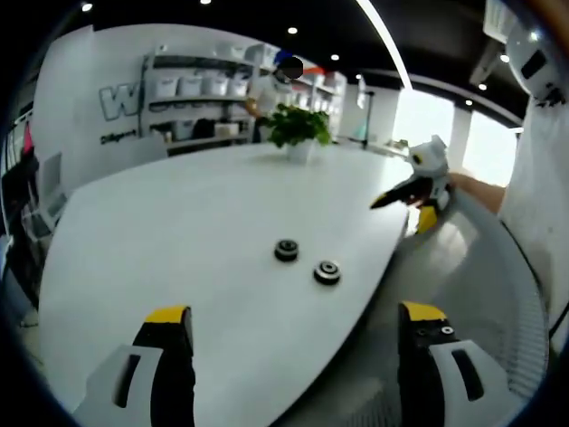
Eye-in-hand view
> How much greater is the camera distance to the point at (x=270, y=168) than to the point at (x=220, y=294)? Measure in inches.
The point at (x=270, y=168) sits 22.6 inches further back.
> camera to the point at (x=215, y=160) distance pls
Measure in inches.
Approximately 36.0 inches.
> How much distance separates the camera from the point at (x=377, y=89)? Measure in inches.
I'd say 157.4 inches.
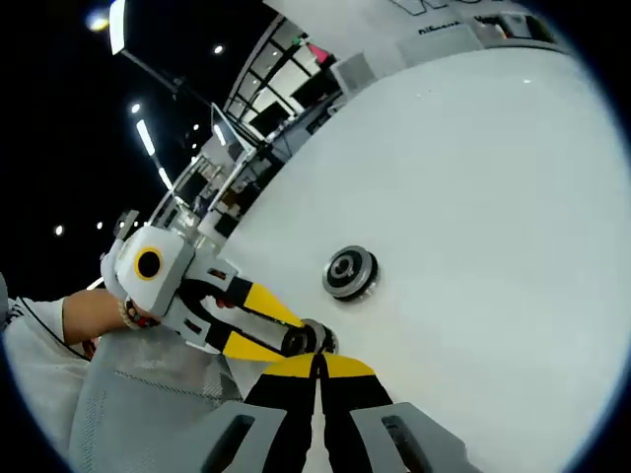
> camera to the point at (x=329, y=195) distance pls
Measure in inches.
Approximately 11.3 inches.
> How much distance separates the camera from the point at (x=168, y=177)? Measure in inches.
I'd say 148.1 inches.
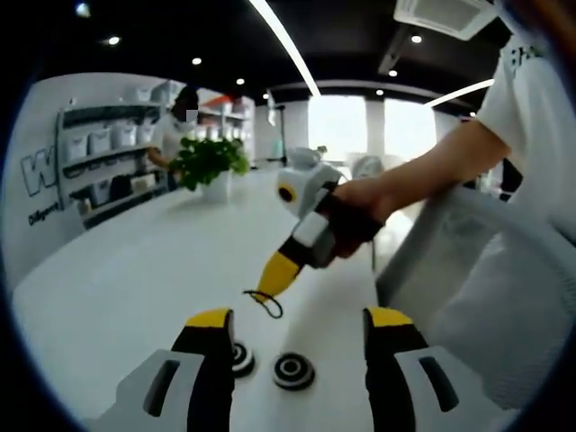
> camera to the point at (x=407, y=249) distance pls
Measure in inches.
Approximately 9.9 inches.
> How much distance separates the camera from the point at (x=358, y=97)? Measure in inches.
I'd say 162.7 inches.
